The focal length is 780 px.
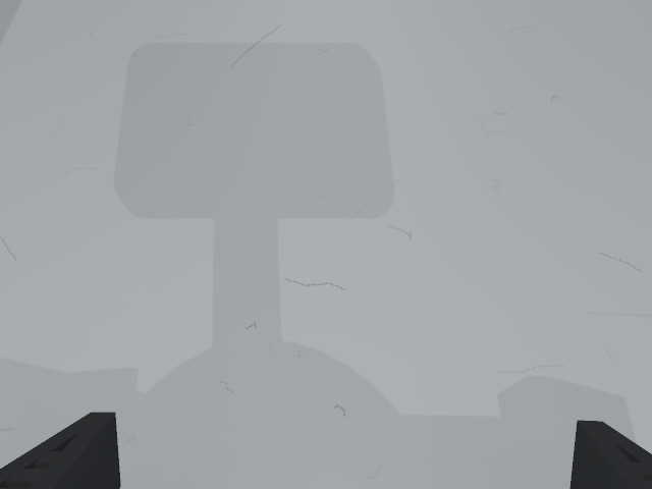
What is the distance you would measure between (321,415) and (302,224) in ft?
0.166

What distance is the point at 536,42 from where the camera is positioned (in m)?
0.232

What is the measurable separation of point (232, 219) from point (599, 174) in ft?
0.313

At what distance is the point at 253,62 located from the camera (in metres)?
0.230

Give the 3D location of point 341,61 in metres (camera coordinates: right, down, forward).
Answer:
(0.005, -0.054, 0.229)

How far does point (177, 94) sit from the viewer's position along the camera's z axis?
0.731ft

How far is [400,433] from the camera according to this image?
0.538 feet

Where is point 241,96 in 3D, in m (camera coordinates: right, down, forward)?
(-0.024, -0.042, 0.222)

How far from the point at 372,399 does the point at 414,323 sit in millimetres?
21

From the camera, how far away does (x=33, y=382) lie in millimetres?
173

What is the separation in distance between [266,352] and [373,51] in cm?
10.2

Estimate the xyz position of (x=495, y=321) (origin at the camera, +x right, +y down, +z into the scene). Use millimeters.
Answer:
(39, 18, 179)

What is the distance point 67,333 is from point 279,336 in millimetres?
48

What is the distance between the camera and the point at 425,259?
0.189 metres

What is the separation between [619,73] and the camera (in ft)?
0.734

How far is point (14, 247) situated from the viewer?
0.194m

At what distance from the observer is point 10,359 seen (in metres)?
0.176
